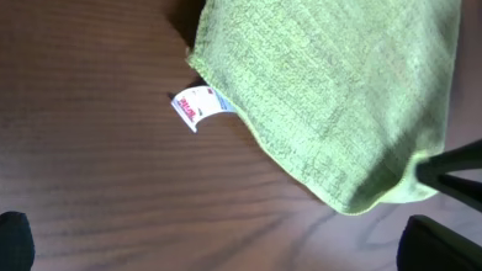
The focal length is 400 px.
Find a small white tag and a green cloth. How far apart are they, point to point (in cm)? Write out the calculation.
Small white tag: pixel (199, 102), depth ≈ 22.5 cm
Green cloth: pixel (324, 51), depth ≈ 28.1 cm
Offset across the image ≈ 9.3 cm
Depth offset = 28.1 - 22.5 = 5.6 cm
Total distance = √(offset across the image² + depth offset²) = √(9.3² + 5.6²) = 10.9 cm
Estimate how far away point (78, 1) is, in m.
0.179
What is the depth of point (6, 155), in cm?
17.1
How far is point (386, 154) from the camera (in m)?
0.343
